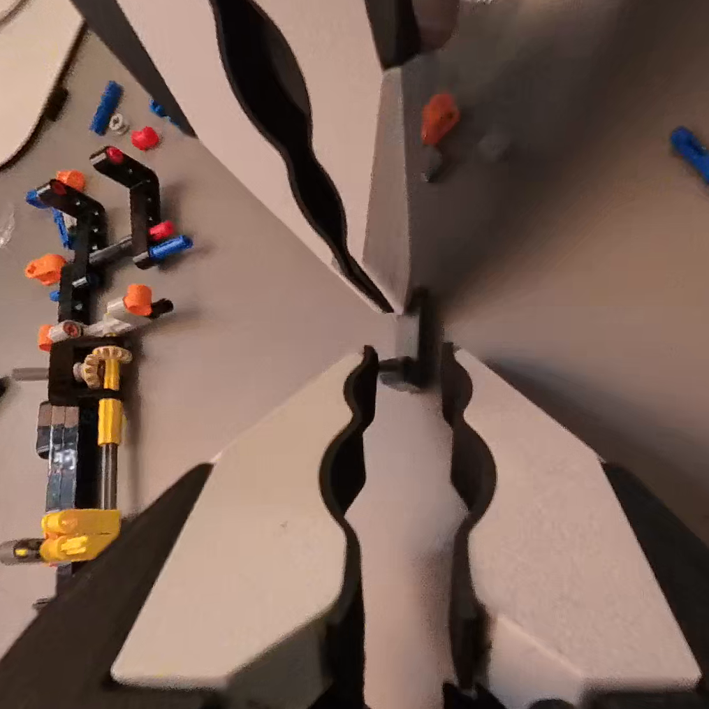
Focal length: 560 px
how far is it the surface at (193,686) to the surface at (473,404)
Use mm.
Straight line: 67 mm.
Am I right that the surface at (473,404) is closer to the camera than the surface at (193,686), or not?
no
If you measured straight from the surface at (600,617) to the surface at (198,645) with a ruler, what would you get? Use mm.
I get 48 mm.
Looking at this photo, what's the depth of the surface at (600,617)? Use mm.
The camera is 63 mm from the surface at (600,617).
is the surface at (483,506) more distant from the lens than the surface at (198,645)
yes
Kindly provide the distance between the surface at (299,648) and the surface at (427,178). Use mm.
My estimate is 149 mm.
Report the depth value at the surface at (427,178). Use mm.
Its depth is about 181 mm.
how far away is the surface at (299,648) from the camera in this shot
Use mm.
Somewhere near 65 mm.
